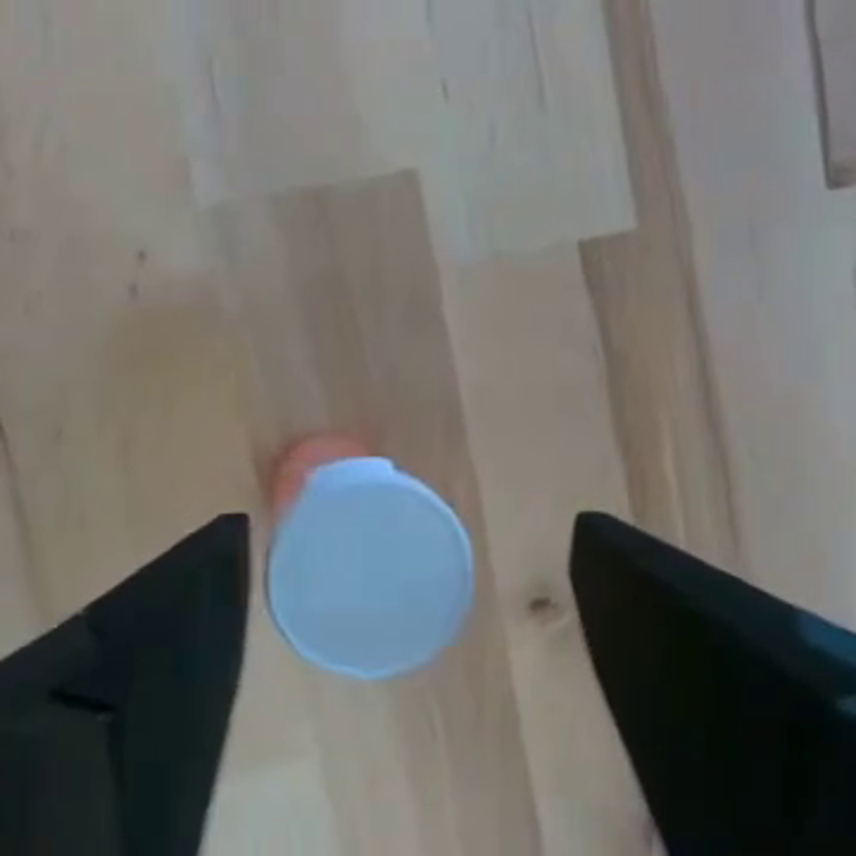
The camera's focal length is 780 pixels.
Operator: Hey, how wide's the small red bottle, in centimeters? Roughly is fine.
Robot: ~3cm
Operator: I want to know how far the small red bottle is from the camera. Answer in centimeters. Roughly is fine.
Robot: ~10cm
